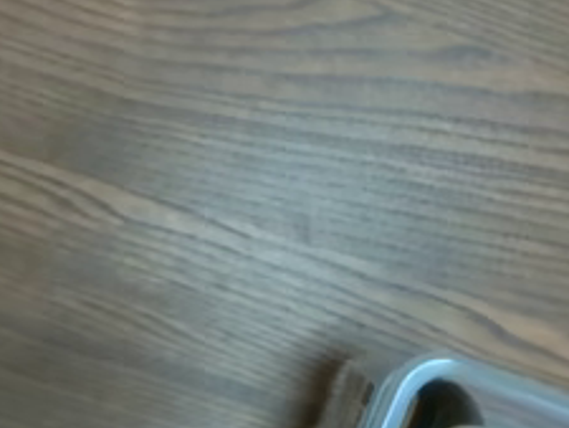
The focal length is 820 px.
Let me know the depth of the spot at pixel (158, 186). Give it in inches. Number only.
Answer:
15.0
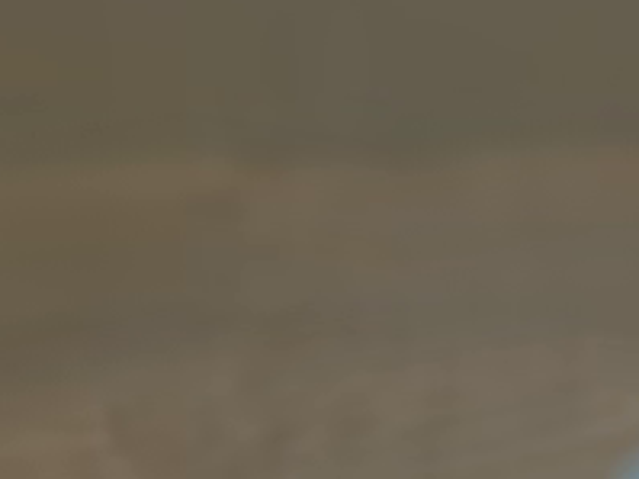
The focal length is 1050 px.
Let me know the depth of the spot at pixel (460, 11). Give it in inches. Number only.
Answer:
23.1
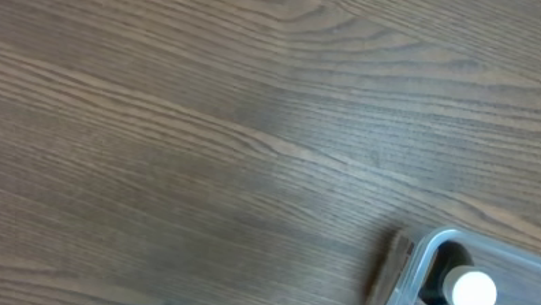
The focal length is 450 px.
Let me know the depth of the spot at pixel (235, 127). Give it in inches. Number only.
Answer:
15.1
